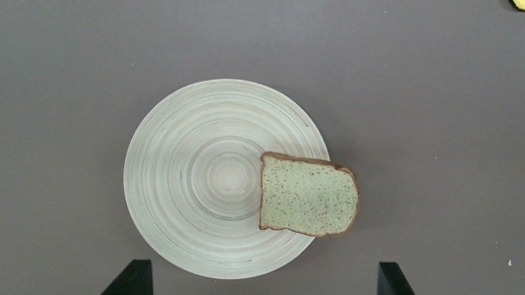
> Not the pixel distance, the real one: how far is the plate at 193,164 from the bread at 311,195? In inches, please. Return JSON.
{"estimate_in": 7.1}
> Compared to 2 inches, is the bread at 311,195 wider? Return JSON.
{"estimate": true}
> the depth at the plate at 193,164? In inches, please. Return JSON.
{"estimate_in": 22.2}
